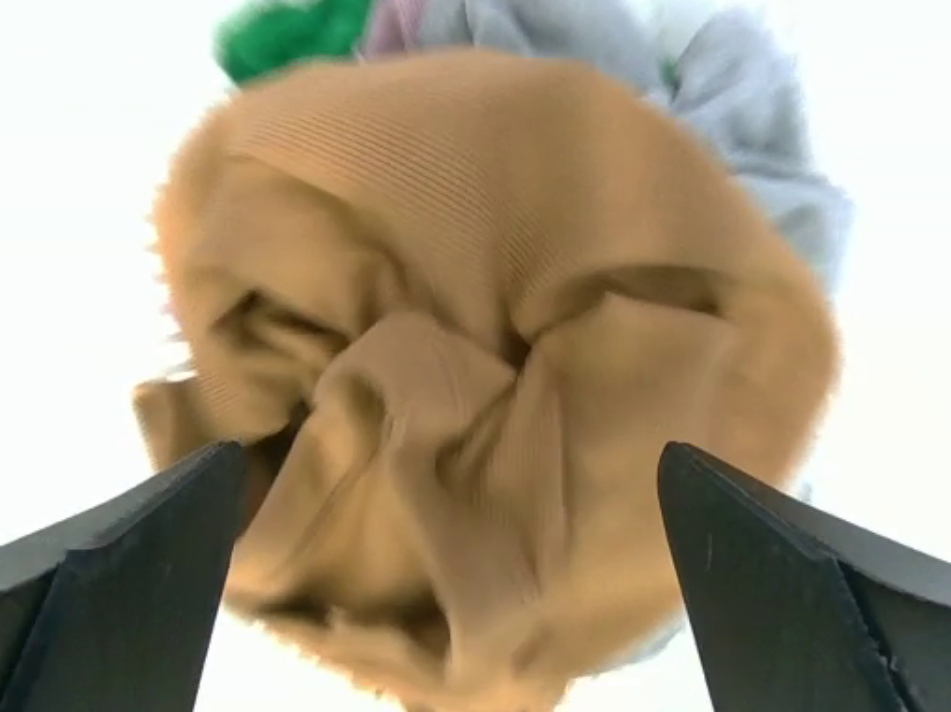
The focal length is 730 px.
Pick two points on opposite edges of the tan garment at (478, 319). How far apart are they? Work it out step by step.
Actual size: about 18.0 cm
Edge pixels: (240, 606), (653, 109)
Size in the image = sqrt((653 - 240)^2 + (606 - 109)^2) = 646 px
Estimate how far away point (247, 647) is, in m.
0.38
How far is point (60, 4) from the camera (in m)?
0.33
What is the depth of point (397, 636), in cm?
20.8
